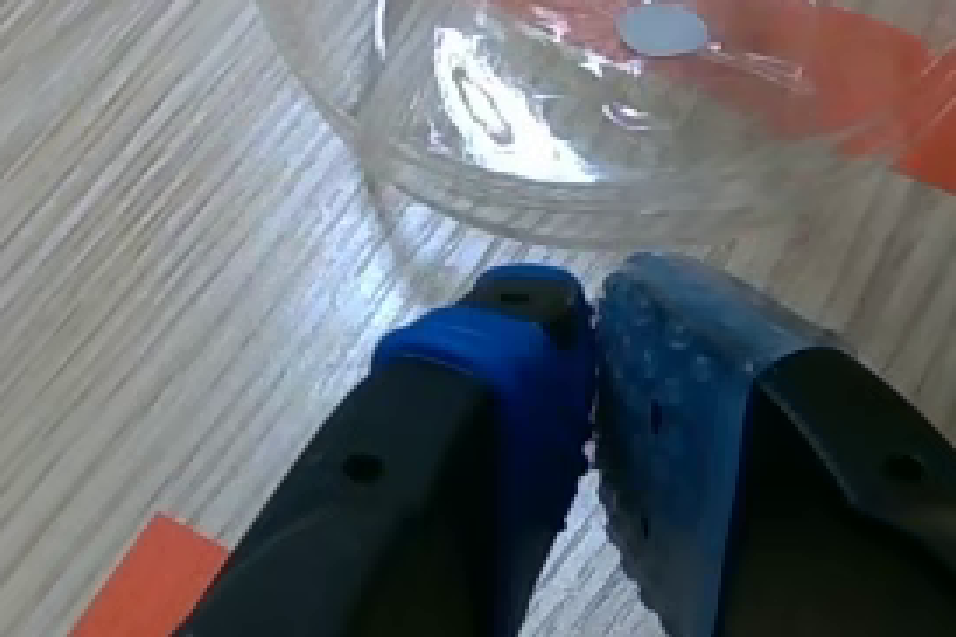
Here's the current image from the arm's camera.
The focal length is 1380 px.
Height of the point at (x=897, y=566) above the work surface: 0.058 m
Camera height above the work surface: 0.143 m
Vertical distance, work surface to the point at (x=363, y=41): 0.000 m
